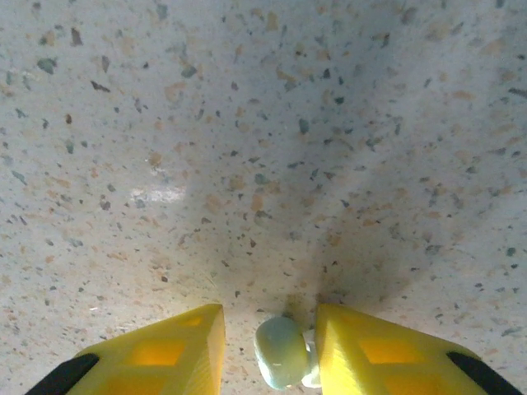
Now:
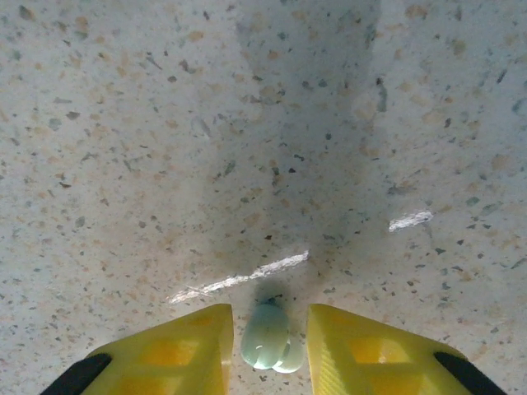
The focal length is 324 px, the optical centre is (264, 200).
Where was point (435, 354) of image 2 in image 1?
on the gripper
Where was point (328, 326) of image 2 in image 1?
on the gripper
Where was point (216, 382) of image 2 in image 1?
on the gripper
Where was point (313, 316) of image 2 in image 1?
on the gripper
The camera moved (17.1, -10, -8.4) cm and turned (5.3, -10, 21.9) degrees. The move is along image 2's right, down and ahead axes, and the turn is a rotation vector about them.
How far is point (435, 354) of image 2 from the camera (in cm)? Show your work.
In image 1: it moves with the camera, so can't triangulate
Depth ≈ 6.2 cm
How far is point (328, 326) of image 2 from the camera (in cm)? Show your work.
In image 1: it moves with the camera, so can't triangulate
Depth ≈ 7.5 cm
